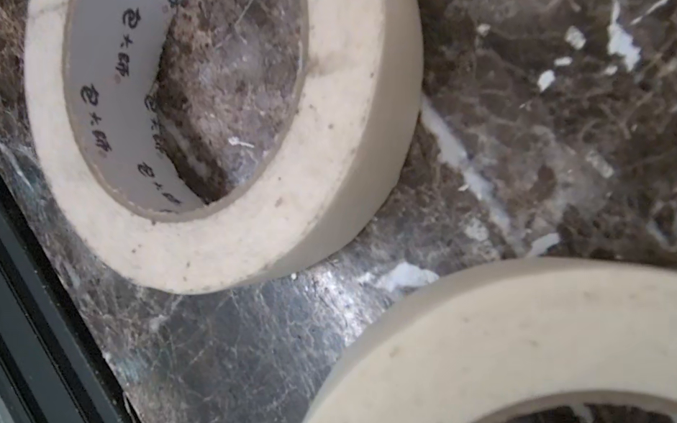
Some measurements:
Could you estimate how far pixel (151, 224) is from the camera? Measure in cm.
About 13.2 centimeters.

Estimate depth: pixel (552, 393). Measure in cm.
About 7.5 centimeters.

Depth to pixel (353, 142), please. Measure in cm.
About 11.0 centimeters.

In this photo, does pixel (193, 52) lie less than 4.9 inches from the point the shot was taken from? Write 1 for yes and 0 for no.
0

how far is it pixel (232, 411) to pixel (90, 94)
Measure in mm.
About 107 millimeters.

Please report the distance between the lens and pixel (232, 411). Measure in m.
About 0.164 meters.

